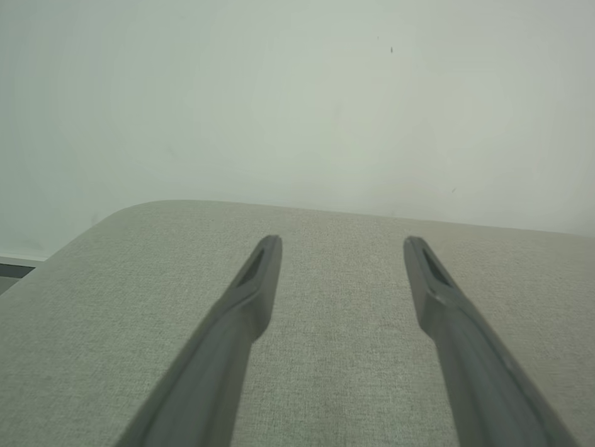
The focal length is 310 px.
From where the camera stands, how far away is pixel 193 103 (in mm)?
614

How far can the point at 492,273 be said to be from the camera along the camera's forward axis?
12.95 inches

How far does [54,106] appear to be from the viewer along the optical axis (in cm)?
64.2

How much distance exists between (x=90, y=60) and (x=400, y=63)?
574mm

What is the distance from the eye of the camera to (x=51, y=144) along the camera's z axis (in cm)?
67.6

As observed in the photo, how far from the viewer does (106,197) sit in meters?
0.719

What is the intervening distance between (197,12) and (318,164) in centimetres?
33.8

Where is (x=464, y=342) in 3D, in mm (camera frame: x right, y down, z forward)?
(39, 28, 65)

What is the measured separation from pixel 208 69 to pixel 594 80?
0.737 meters

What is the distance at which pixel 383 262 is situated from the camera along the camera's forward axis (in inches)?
13.47

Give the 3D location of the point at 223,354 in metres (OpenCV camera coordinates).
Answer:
(-0.016, 0.029, 0.068)

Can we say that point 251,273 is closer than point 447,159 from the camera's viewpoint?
Yes

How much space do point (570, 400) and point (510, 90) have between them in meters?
0.560

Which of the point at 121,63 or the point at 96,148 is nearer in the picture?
the point at 121,63

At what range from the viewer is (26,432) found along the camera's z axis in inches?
7.41

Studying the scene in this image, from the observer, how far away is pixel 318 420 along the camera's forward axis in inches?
7.64

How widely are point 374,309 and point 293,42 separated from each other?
0.495 meters

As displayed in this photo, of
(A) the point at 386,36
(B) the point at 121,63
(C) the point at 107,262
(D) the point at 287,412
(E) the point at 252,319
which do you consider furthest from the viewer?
(B) the point at 121,63

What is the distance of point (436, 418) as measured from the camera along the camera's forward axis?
19.0 cm

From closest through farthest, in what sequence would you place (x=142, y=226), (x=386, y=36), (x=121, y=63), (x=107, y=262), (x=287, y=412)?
(x=287, y=412), (x=107, y=262), (x=142, y=226), (x=386, y=36), (x=121, y=63)

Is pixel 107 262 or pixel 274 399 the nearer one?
pixel 274 399

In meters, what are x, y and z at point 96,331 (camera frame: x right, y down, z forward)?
(-0.165, 0.089, 0.261)

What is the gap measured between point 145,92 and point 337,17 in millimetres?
384
